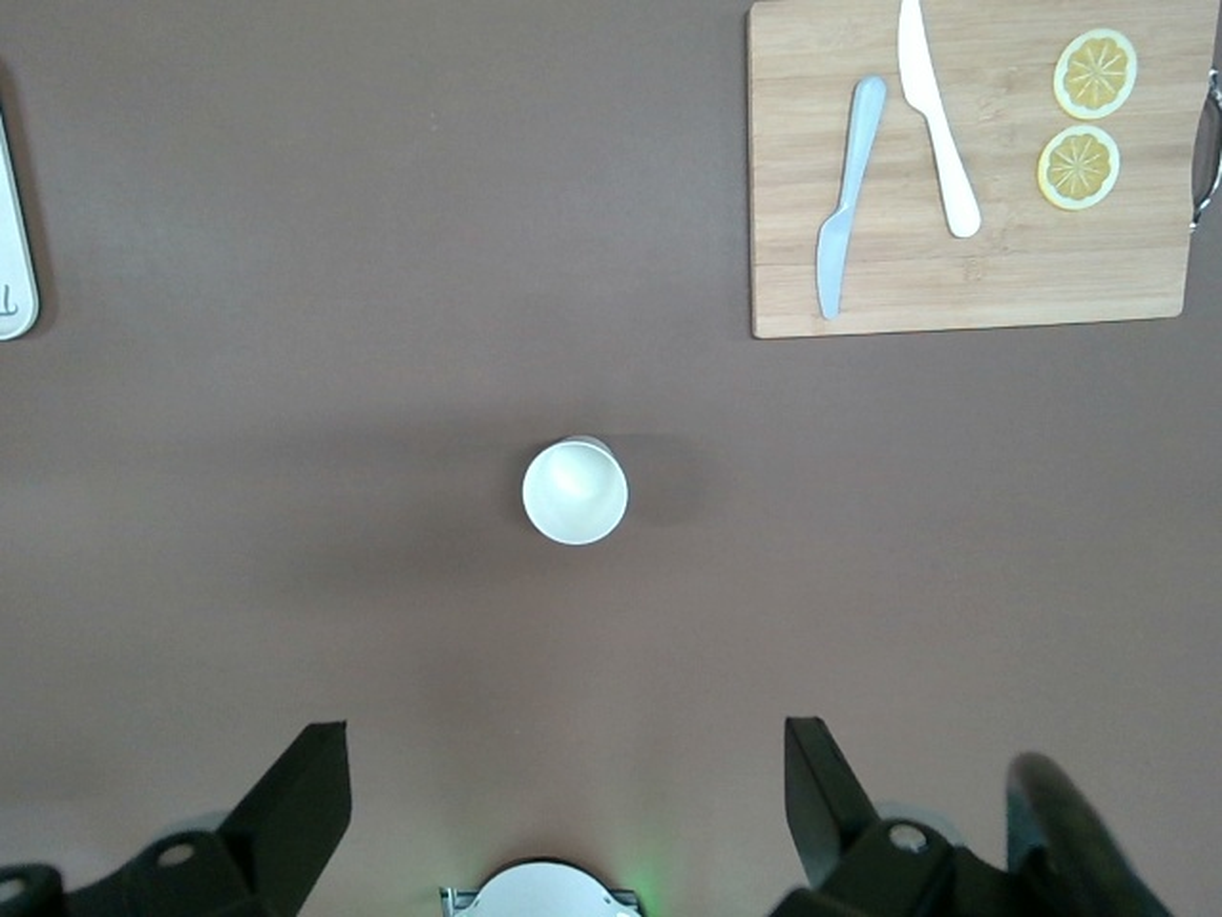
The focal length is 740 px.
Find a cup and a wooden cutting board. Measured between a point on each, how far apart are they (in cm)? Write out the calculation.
Cup: pixel (575, 486), depth ≈ 58.3 cm
Wooden cutting board: pixel (1110, 262), depth ≈ 56.4 cm
Difference in the image plane ≈ 44.7 cm
Depth difference = 58.3 - 56.4 = 1.9 cm
Straight-line distance = sqrt(difference in the image plane^2 + depth difference^2) = sqrt(44.7^2 + 1.9^2) = 44.7 cm
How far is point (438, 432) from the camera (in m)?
0.610
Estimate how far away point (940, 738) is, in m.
0.661
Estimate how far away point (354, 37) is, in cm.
54.6
